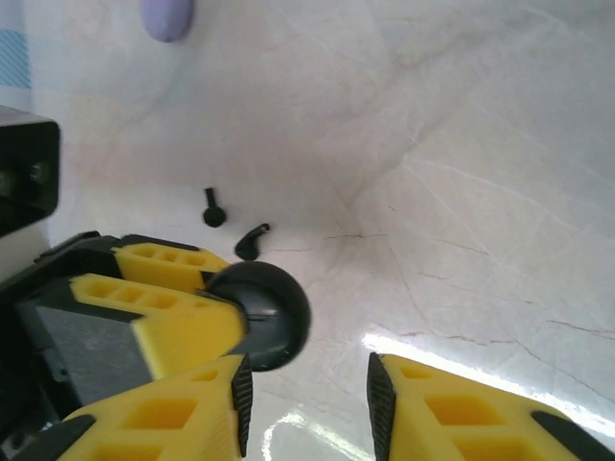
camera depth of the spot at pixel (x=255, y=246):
251 millimetres
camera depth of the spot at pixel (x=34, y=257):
169 millimetres
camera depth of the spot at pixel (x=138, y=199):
370 millimetres
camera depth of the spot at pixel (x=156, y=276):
169 millimetres
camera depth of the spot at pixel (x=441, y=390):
69 millimetres
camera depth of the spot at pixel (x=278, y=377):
255 millimetres
